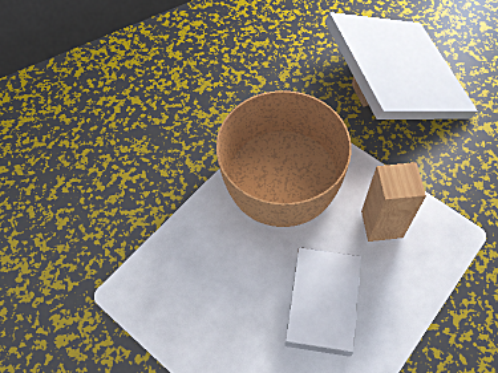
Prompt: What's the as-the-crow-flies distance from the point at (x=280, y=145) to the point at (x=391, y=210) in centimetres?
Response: 20

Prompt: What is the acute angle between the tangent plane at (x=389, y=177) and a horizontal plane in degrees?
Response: 0

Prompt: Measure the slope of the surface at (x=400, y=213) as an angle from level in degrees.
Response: 90

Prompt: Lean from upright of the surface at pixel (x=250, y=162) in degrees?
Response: 90

